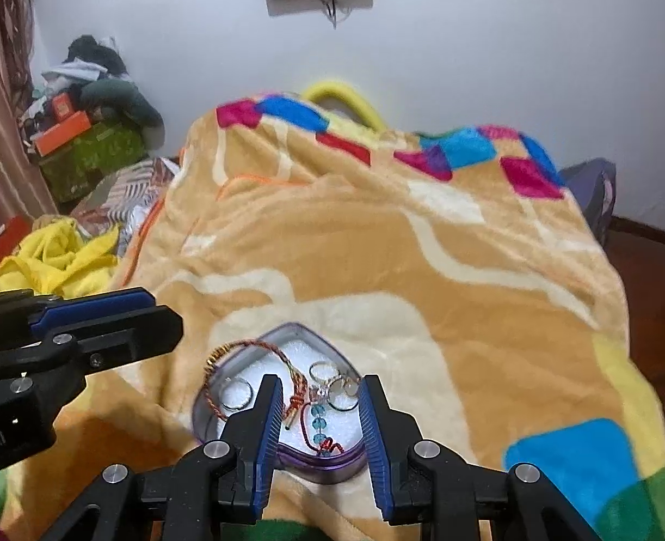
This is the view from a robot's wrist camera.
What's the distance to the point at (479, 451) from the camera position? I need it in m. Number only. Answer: 0.162
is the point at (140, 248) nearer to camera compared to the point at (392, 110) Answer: yep
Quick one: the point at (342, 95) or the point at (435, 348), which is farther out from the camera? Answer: point at (342, 95)
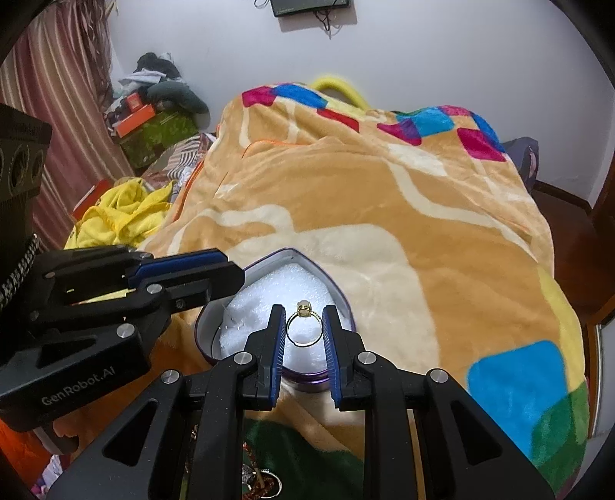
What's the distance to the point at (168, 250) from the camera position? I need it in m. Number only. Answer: 0.235
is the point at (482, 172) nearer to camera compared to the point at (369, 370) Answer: nope
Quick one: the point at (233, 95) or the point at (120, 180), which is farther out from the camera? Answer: point at (233, 95)
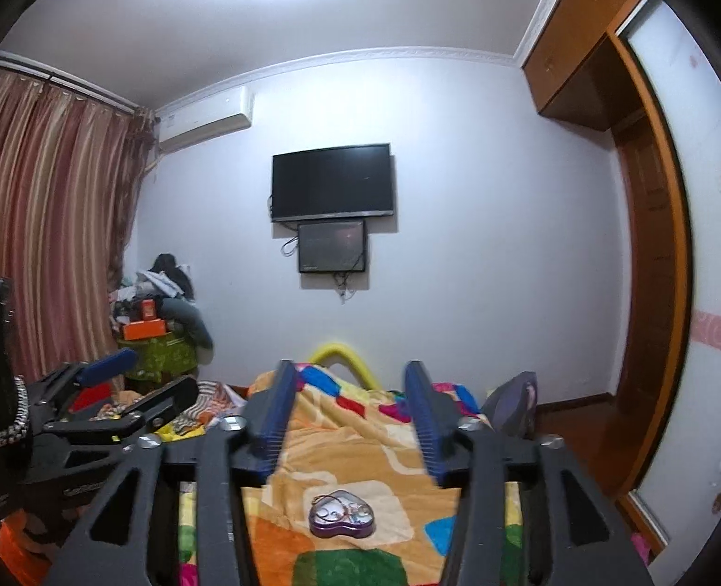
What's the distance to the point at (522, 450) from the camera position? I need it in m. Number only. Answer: 0.063
